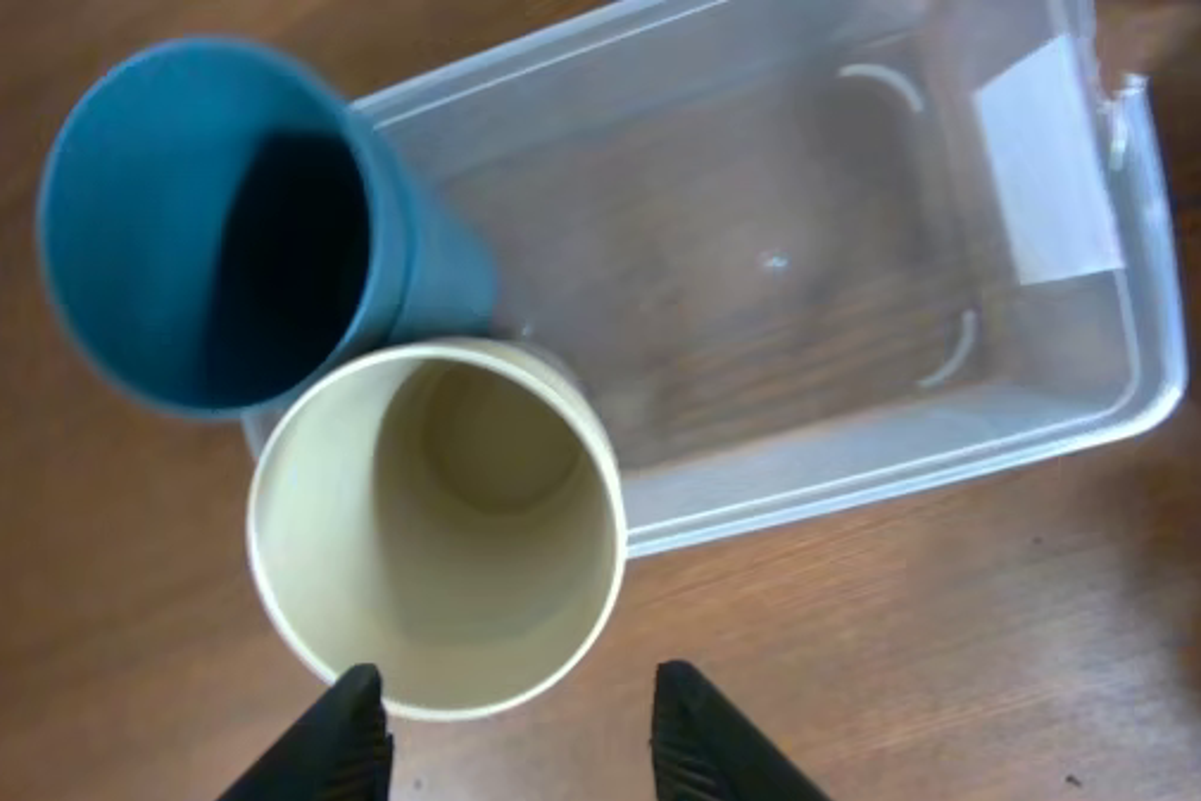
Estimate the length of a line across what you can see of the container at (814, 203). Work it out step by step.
True size ≈ 25.5 cm
Opposite edges: (499, 310), (1156, 155)
Size in pixels = √((1156 − 499)² + (310 − 155)²) = 675 px
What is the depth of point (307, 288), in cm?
29.6
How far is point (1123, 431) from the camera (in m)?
0.25
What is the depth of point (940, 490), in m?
0.35
